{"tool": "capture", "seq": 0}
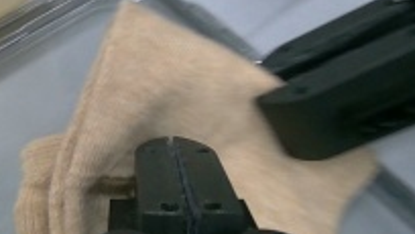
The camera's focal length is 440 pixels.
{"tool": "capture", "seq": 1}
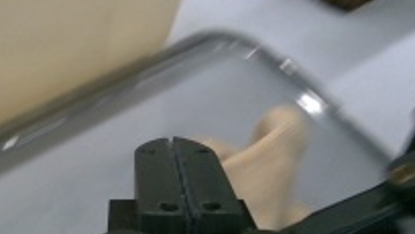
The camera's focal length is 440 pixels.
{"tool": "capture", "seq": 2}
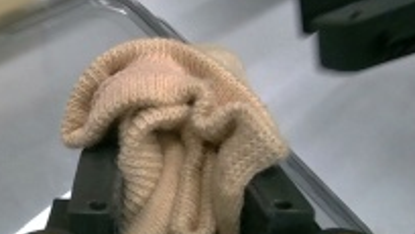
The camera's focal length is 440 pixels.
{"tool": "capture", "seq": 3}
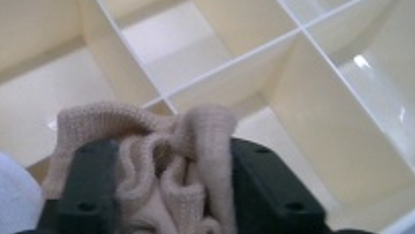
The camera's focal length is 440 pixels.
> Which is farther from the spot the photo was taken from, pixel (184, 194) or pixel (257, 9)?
Pixel (257, 9) sits farther back.
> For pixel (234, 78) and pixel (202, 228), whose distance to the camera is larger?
Pixel (234, 78) is farther.
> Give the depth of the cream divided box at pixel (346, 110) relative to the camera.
0.164 metres.
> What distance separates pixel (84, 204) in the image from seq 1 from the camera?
0.169 metres.
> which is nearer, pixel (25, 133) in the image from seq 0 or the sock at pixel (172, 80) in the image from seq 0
The sock at pixel (172, 80) in the image from seq 0 sits closer.
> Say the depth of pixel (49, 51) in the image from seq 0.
About 0.156 metres from the camera.
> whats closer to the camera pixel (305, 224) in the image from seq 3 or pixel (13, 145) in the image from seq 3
That's pixel (305, 224) in the image from seq 3.
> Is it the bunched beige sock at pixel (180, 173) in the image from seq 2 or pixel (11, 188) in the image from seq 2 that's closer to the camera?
The closer one is the bunched beige sock at pixel (180, 173) in the image from seq 2.
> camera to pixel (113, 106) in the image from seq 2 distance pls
0.083 metres or so.
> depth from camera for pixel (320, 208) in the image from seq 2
0.206 metres, roughly.
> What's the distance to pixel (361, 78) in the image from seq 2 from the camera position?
The depth is 0.272 metres.
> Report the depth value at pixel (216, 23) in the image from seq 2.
Pixel (216, 23) in the image from seq 2 sits about 0.251 metres away.
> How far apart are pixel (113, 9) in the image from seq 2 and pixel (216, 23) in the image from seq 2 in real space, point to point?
0.059 metres
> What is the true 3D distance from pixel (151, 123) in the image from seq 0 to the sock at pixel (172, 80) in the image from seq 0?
Just about 0.011 metres.
